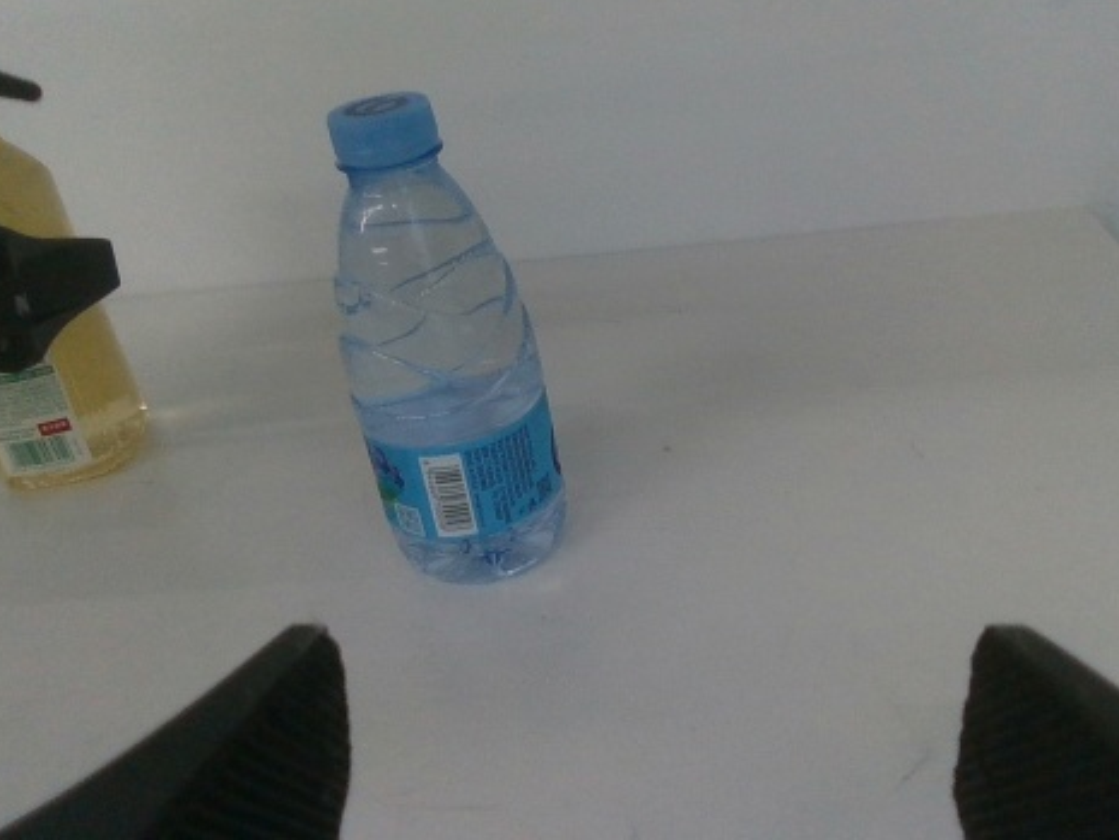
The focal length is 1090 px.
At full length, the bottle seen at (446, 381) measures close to 167 mm.
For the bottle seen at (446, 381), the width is 61 mm.
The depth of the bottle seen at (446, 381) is 344 mm.
